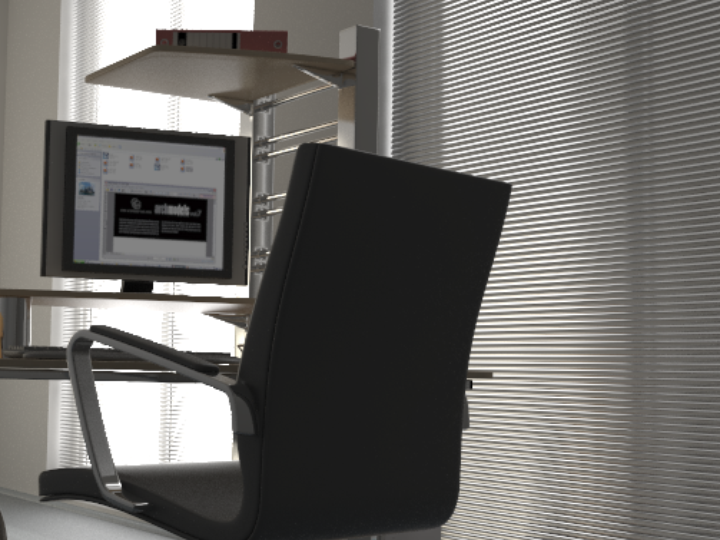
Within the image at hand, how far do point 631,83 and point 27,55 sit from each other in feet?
14.6

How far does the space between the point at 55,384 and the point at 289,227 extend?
16.8ft

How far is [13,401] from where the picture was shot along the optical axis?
23.1 feet

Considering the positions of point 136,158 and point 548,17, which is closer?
point 136,158

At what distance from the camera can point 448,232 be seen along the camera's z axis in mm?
2064

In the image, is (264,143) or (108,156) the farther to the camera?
(264,143)

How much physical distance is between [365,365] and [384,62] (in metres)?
2.69

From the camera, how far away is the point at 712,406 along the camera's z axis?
132 inches

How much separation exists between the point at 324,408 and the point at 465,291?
1.20ft

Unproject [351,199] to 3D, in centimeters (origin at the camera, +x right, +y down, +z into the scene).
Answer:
(-1, -10, 187)

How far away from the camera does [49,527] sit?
5.58m

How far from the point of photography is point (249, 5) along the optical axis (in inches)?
211

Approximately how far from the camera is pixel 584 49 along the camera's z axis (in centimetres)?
379

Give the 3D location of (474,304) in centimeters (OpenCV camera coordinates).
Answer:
(19, 6, 217)

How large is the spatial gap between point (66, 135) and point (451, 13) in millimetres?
1718

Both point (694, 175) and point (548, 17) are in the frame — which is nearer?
point (694, 175)

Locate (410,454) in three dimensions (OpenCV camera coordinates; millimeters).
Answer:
(80, 301, 2081)

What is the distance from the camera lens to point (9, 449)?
704cm

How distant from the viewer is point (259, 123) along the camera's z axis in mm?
3482

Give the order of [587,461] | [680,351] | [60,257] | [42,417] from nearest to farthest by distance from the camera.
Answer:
[60,257] < [680,351] < [587,461] < [42,417]

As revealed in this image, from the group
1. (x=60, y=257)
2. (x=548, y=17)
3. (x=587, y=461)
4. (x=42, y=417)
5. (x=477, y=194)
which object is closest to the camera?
(x=477, y=194)

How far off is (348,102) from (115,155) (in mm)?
582

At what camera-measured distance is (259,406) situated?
1836mm
